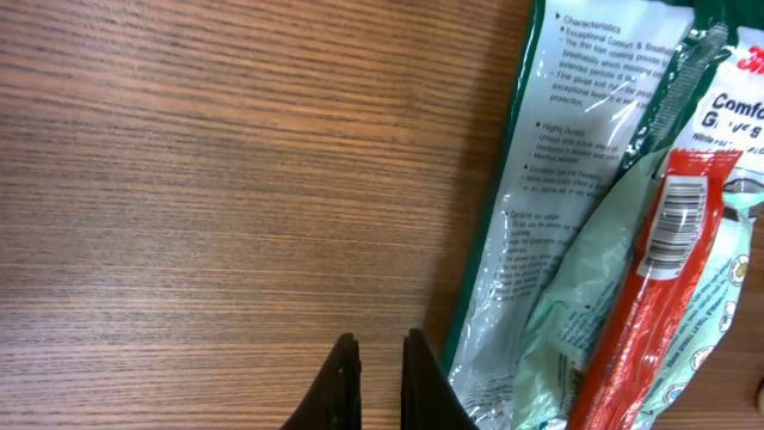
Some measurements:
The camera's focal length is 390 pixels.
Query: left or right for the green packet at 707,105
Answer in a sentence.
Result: Measured against the claw, the green packet at 707,105 lies right.
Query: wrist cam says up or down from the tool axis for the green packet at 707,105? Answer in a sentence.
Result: For the jaws to point directly at the green packet at 707,105, the camera frame direction is up.
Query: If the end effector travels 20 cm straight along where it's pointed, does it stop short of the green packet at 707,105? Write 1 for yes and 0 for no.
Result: 0
